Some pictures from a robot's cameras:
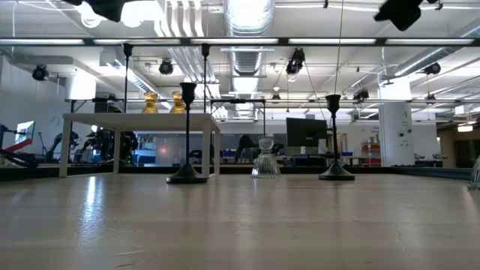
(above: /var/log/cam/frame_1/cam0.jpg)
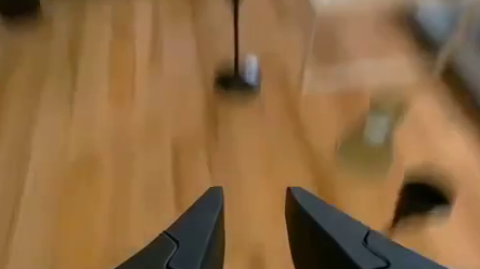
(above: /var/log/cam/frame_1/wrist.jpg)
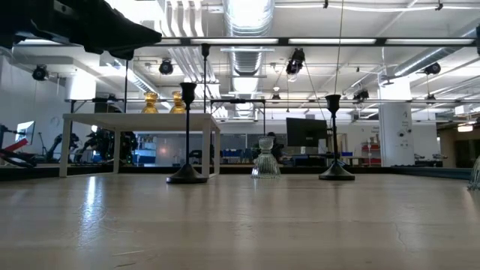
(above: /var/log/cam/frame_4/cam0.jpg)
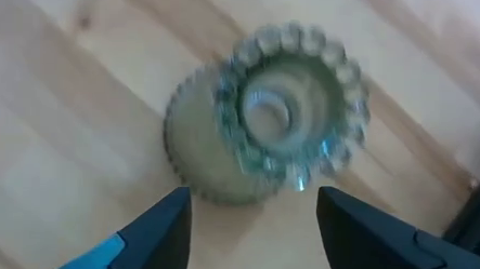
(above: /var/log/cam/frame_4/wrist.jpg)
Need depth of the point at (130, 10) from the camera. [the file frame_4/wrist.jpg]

Looks like 16.7cm.

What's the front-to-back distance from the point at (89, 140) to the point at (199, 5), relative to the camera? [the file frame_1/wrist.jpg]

Roughly 18.7cm.

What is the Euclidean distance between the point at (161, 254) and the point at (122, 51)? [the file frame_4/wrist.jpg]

roughly 12.1cm

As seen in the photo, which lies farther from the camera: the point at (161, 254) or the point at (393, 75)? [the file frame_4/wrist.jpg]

My answer is the point at (393, 75).

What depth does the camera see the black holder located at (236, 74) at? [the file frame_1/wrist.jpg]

Approximately 50.4cm.

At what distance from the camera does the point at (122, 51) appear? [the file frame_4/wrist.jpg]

Around 16.5cm.

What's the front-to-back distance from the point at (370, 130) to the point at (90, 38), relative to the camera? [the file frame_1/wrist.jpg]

by 18.7cm

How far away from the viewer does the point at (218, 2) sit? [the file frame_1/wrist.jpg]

The camera is 64.4cm from the point at (218, 2).

